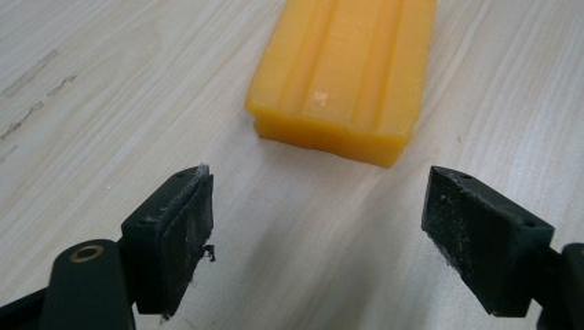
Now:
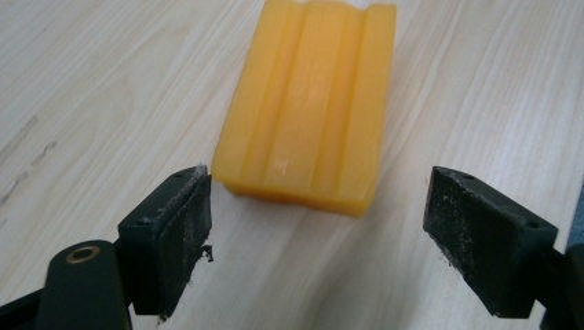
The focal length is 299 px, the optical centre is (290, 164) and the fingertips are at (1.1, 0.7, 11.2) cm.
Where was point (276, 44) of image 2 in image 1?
out of view
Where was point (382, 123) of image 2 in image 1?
[425, 66]
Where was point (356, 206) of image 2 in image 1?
[395, 144]
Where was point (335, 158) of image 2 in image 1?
[376, 95]
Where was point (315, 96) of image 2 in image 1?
[357, 38]
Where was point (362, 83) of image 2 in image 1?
[406, 28]
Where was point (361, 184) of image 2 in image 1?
[403, 121]
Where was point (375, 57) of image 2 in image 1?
[419, 5]
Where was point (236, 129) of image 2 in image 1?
[274, 62]
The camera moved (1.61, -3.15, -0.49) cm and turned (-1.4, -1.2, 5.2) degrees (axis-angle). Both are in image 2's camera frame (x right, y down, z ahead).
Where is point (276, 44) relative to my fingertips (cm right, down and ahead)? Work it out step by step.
In image 1: out of view, so can't triangulate
Estimated depth ~ 14.8 cm
Right of the camera = (x - centre x) * depth / focal length = (276 - 290) * 14.8 / 299 = -0.7 cm
Down from the camera = (y - centre y) * depth / focal length = (44 - 164) * 14.8 / 299 = -5.9 cm
Offset = (right, down, depth) - fingertips = (-0.7, -5.9, 14.8) - (1.1, 0.7, 11.2) = (-1.8, -6.6, 3.6) cm
Would closing now pinch that exact spot? no
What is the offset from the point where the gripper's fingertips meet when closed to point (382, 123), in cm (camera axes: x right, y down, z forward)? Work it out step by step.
In image 1: (425, 66)
Lens distortion: small
With the camera's turn undone = (425, 66) rotated by (1.4, 1.2, -5.2) degrees = (424, 44)
Disparity in y = 44 - 123 = -79 px
Pixels from centre = 44 - 164 = -120 px
Depth = (focal length * move down - pixels from centre * move ahead) / disparity = (299 * (-3.15) - (-120) * (-0.49)) / (-79) = (-941.85 - 58.8) / (-79) = -1000.65 / (-79) = 12.7 cm
Right of the camera = (x - centre x) * depth / focal length = (382 - 290) * 12.7 / 299 = 3.9 cm
Down from the camera = (y - centre y) * depth / focal length = (123 - 164) * 12.7 / 299 = -1.7 cm
Offset = (right, down, depth) - fingertips = (3.9, -1.7, 12.7) - (1.1, 0.7, 11.2) = (2.8, -2.4, 1.5) cm
Would closing now pinch that exact spot? no
